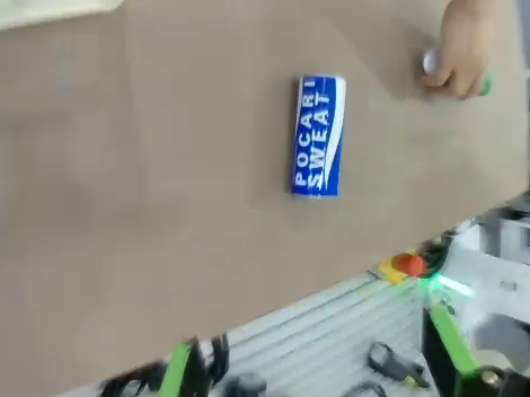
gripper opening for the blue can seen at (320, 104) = 5.1 centimeters
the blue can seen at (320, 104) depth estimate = 41.6 centimeters
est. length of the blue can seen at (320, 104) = 13.0 centimeters
